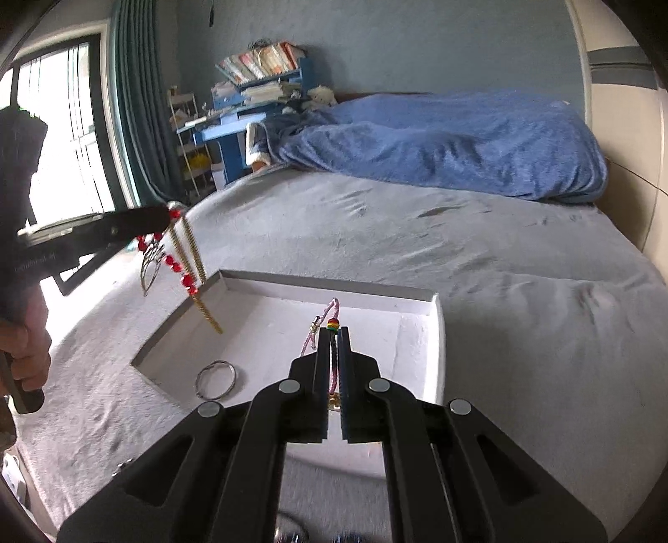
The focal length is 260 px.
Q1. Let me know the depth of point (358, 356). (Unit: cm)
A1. About 9.8 cm.

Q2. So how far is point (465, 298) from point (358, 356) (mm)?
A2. I'd say 256 mm.

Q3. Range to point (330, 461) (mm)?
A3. Roughly 160 mm.

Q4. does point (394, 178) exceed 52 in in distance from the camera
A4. no

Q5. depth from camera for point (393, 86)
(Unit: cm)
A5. It's 123.7 cm away.

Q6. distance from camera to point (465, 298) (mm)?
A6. I'd say 297 mm.

